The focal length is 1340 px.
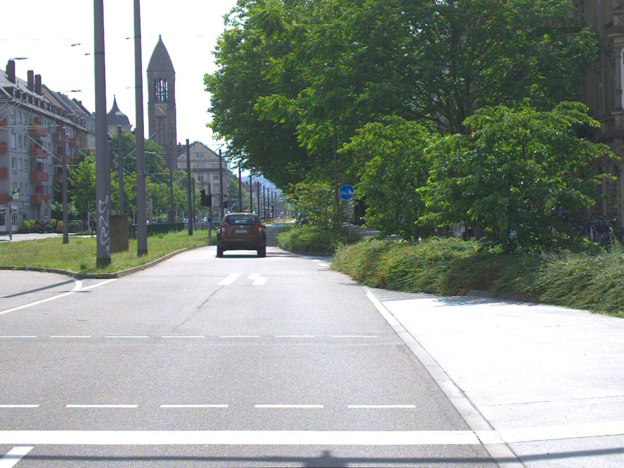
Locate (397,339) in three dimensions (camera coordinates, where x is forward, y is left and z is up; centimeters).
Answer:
(1581, -102, -124)

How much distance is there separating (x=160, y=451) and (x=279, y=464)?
2.83 ft

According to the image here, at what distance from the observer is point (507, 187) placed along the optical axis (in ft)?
75.9

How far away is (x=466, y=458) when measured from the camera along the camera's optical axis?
320 inches

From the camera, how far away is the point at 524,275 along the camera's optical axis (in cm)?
2134

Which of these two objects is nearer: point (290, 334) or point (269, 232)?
point (290, 334)

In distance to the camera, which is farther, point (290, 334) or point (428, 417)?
point (290, 334)

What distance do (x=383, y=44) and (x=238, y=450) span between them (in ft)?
158

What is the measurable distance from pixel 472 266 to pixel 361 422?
14.4m

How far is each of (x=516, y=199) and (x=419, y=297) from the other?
2559 millimetres

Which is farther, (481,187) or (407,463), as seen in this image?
(481,187)

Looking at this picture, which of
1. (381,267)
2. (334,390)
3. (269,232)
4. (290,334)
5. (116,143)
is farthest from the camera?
(269,232)

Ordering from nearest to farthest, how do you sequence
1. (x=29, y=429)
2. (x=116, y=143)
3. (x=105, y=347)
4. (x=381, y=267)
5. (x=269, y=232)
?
1. (x=29, y=429)
2. (x=105, y=347)
3. (x=381, y=267)
4. (x=116, y=143)
5. (x=269, y=232)

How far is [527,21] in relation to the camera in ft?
167

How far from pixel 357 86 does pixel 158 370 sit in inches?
1764

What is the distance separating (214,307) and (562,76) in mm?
32933

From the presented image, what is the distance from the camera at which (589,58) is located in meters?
52.2

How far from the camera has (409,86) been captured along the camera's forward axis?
51.0m

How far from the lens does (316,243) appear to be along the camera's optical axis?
52.5 m

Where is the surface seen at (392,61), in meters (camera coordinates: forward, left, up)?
(55.07, -3.31, 7.08)

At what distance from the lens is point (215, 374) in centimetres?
1217

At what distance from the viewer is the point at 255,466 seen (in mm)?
8005

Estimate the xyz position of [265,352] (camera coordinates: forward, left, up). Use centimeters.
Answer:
(1425, 50, -125)
